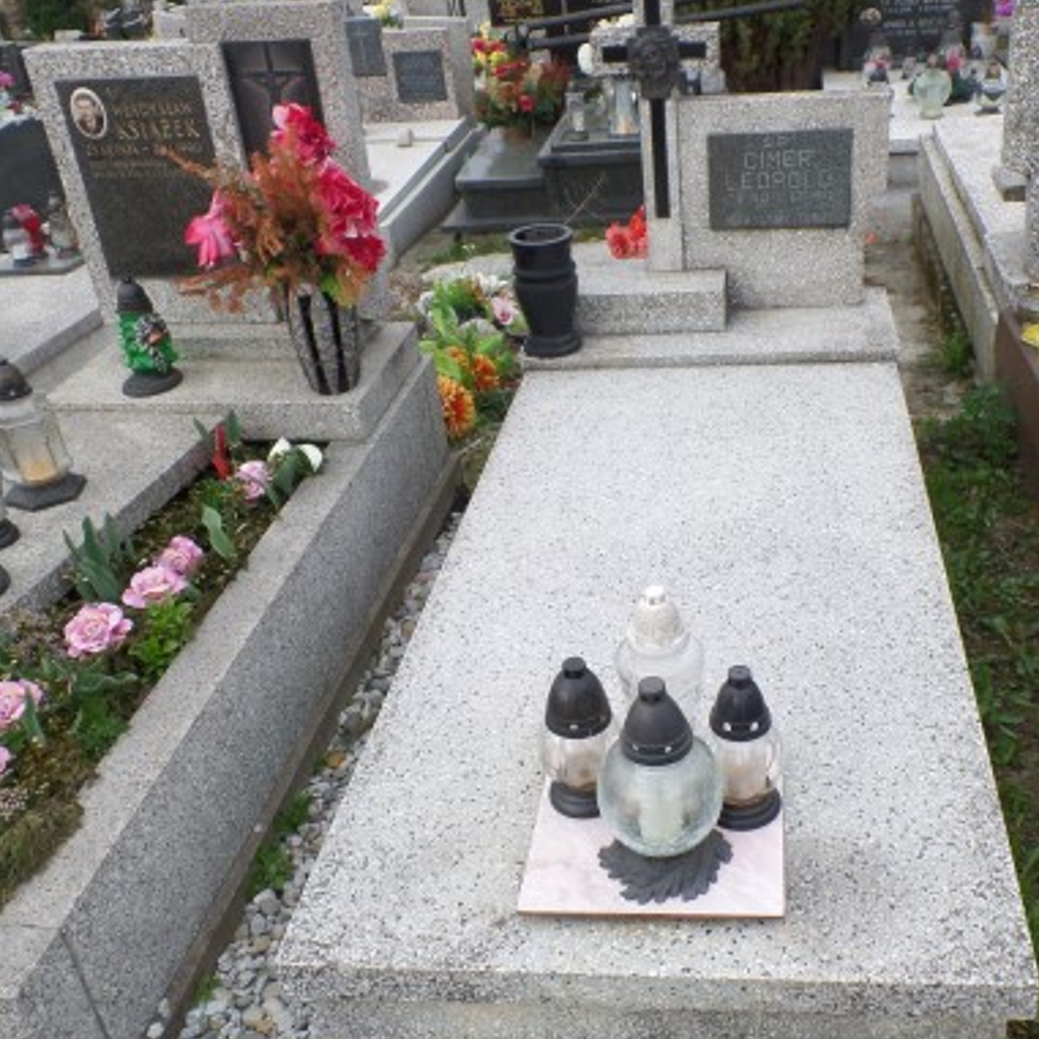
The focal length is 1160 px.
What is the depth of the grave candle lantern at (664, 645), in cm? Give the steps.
Endpoints: (650, 584), (698, 723)
Real size ≈ 21.1 cm
Size in pixels = √((698 - 650)² + (723 - 584)²) = 147 px
Depth = focal length × real size / size in pixels = 1160 × 21.1 / 147 = 166.5 cm
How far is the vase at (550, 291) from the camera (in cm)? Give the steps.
Endpoints: (540, 224), (551, 358)
Real size ≈ 33.0 cm
Size in pixels = √((551 - 540)² + (358 - 224)²) = 134 px
Depth = focal length × real size / size in pixels = 1160 × 33.0 / 134 = 285.7 cm
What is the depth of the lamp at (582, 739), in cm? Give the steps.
Endpoints: (584, 659), (567, 817)
Real size ≈ 21.4 cm
Size in pixels = √((584 - 567)² + (817 - 659)²) = 159 px
Depth = focal length × real size / size in pixels = 1160 × 21.4 / 159 = 156.1 cm
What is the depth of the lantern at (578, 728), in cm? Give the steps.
Endpoints: (582, 658), (566, 817)
Real size ≈ 21.5 cm
Size in pixels = √((582 - 566)² + (817 - 658)²) = 160 px
Depth = focal length × real size / size in pixels = 1160 × 21.5 / 160 = 155.9 cm
